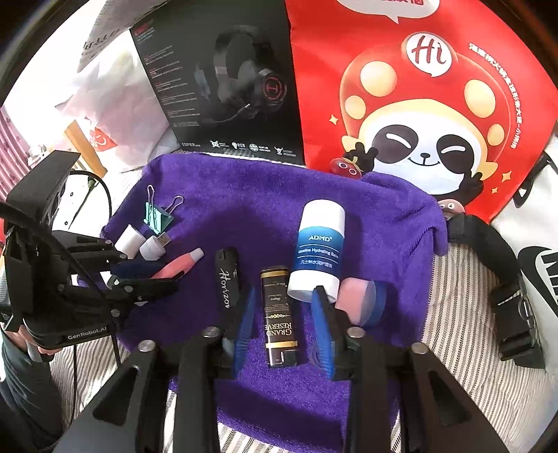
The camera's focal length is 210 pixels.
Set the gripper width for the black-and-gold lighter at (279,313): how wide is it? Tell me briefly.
Around 2.1 centimetres across.
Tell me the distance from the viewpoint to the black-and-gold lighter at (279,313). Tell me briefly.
Estimated at 15.0 centimetres.
